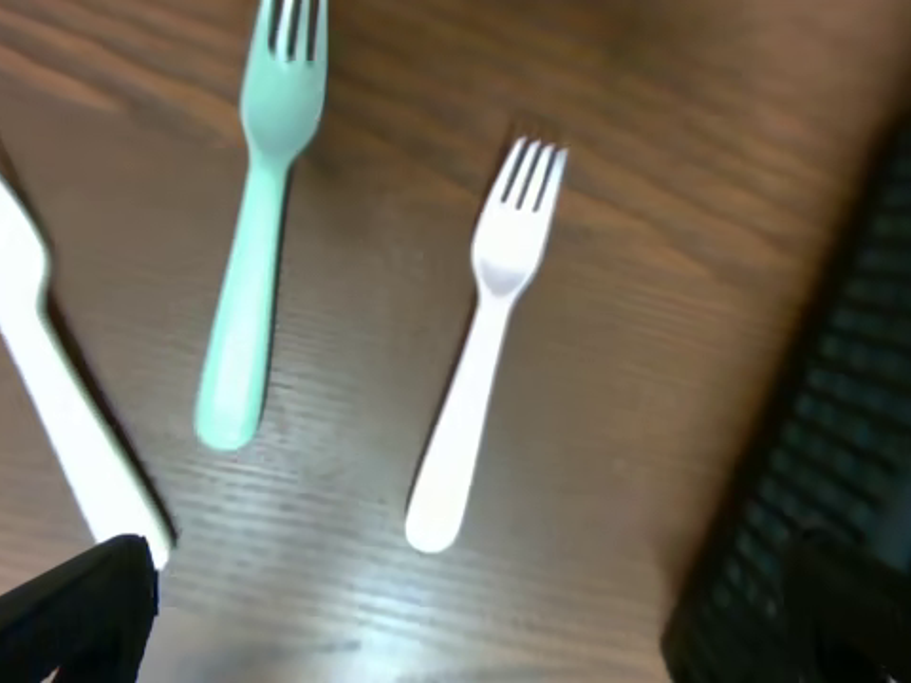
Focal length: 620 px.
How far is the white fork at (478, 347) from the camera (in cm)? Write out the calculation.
Actual size ~ 16.8 cm
Opposite edges: (421, 551), (540, 133)
Size in pixels = sqrt((540 - 421)**2 + (551 - 133)**2) = 435 px
Depth = focal length * actual size / size in pixels = 620 * 16.8 / 435 = 23.9 cm
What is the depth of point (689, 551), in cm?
27.4
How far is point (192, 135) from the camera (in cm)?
20.4
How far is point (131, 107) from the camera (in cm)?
19.9
